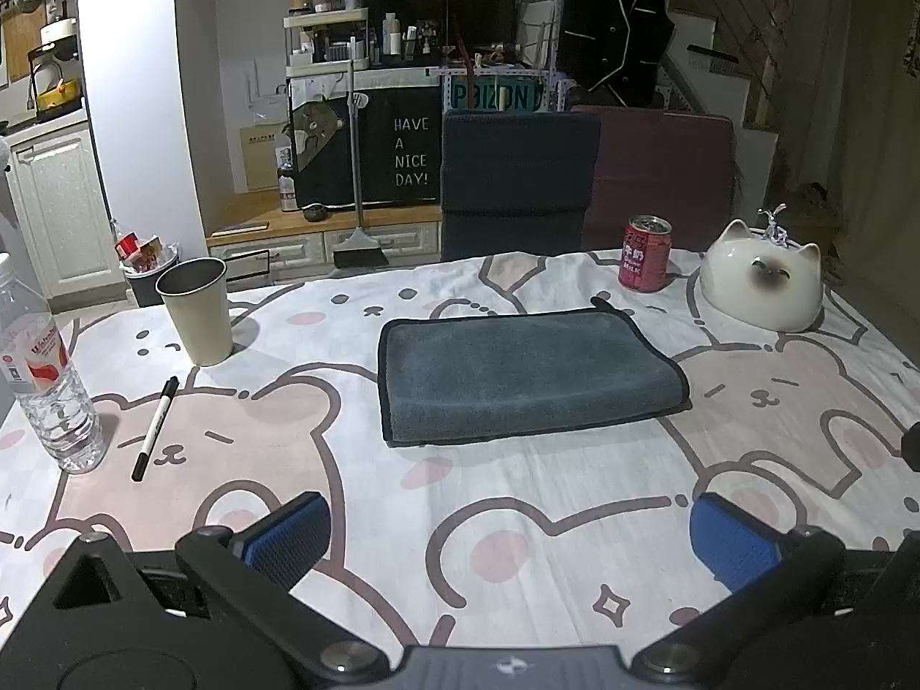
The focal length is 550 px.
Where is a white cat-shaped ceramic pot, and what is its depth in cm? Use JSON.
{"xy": [765, 283], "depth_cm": 63.4}
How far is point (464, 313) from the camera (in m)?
0.654
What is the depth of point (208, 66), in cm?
182.0
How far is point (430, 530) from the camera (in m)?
0.408
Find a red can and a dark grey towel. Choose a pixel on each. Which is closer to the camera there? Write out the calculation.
Red can: pixel (647, 234), depth ≈ 67.1 cm
Dark grey towel: pixel (484, 376), depth ≈ 54.4 cm
Comparison: 54.4 < 67.1
Closer to the camera: dark grey towel
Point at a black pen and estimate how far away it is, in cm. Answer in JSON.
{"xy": [172, 383], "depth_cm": 51.6}
